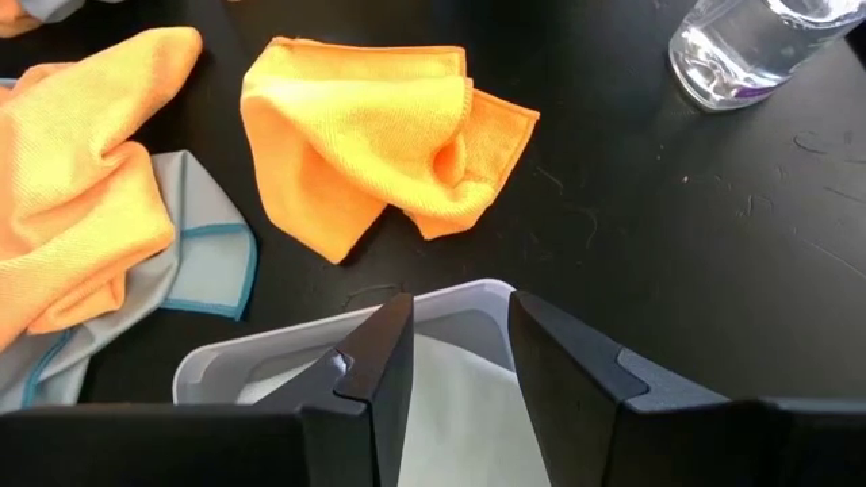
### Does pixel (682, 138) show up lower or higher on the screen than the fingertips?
Higher

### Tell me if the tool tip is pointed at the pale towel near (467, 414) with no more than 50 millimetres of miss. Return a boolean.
False

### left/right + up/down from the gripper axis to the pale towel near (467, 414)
Right: 8 millimetres and down: 114 millimetres

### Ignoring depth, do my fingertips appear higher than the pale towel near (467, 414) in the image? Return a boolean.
True

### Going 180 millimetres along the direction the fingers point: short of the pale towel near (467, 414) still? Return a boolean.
False

